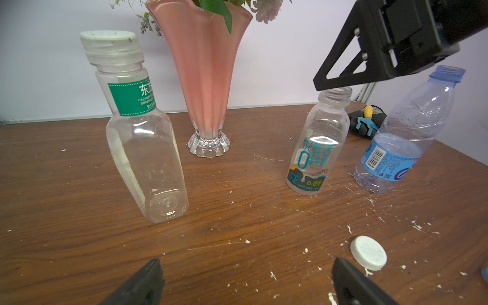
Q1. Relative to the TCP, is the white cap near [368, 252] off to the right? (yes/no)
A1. yes

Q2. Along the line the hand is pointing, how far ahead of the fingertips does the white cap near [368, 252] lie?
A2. 9 centimeters

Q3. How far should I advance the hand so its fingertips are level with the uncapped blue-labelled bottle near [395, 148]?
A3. 19 centimeters

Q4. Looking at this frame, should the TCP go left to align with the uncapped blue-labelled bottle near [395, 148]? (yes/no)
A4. no

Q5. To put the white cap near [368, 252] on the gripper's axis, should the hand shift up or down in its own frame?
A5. down

